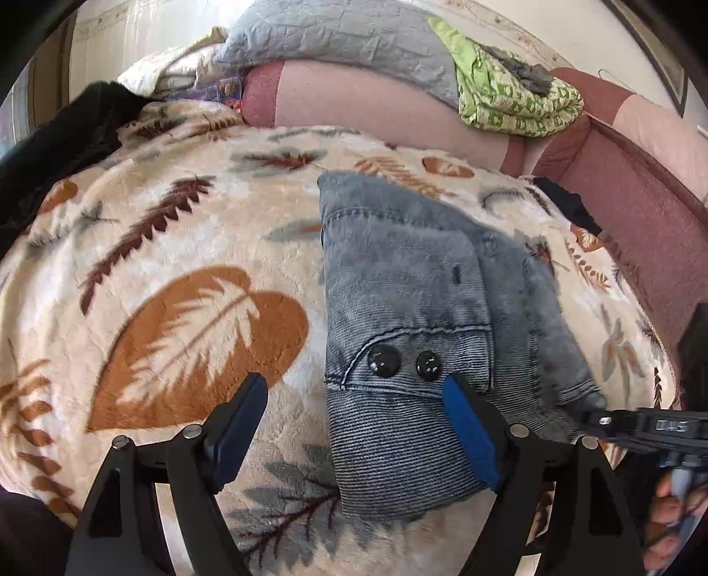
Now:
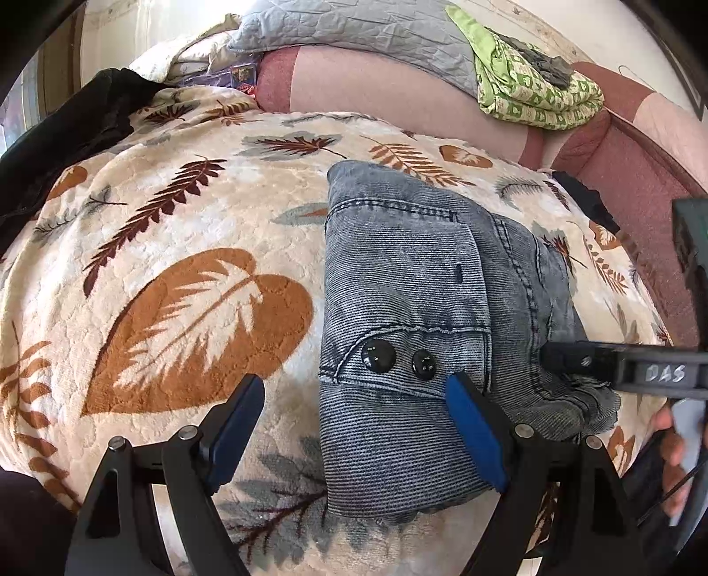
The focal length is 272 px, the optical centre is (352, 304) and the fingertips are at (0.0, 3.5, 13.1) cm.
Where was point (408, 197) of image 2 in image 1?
[400, 207]
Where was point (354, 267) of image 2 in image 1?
[355, 275]
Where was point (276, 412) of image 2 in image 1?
[279, 422]
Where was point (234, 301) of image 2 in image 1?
[232, 317]
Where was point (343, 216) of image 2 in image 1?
[339, 225]
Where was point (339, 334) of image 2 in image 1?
[344, 341]
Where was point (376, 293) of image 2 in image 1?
[378, 299]
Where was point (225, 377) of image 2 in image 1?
[228, 390]
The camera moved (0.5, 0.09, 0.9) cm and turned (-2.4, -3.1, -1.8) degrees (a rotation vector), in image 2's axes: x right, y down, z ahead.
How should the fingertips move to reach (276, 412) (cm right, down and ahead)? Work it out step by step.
Same point in image 1: (279, 422)
Lens distortion: small
Corrected for the turn = (279, 422) rotated by (2.4, 3.1, 1.8) degrees = (292, 405)
Shift in x = 292 − 276 = 16 px
Pixels from centre = 292 − 352 = -60 px
Depth = (focal length × move right − pixels from centre × move ahead) / shift = (272 × 0.5 − (-60) × 0.9) / 16 = (136 − (-54)) / 16 = 190 / 16 = 11.9 cm
Right of the camera ≈ -3.7 cm
Down from the camera ≈ 5.1 cm
Offset = (right, down, depth) − fingertips = (-3.7, 5.1, 11.9) − (0.0, 3.5, 13.1) = (-3.7, 1.6, -1.2) cm
Between the fingers? maybe
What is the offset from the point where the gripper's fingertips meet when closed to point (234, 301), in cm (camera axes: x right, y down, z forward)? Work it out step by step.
Same point in image 1: (232, 317)
Lens distortion: small
Corrected for the turn = (232, 317) rotated by (2.4, 3.1, 1.8) degrees = (249, 302)
Shift in x = 249 − 234 = 15 px
Pixels from centre = 249 − 352 = -103 px
Depth = (focal length × move right − pixels from centre × move ahead) / shift = (272 × 0.5 − (-103) × 0.9) / 15 = (136 − (-92.7)) / 15 = 228.7 / 15 = 15.2 cm
Right of the camera ≈ -7.1 cm
Down from the camera ≈ -0.2 cm
Offset = (right, down, depth) − fingertips = (-7.1, -0.2, 15.2) − (0.0, 3.5, 13.1) = (-7.1, -3.7, 2.1) cm
Between the fingers? no
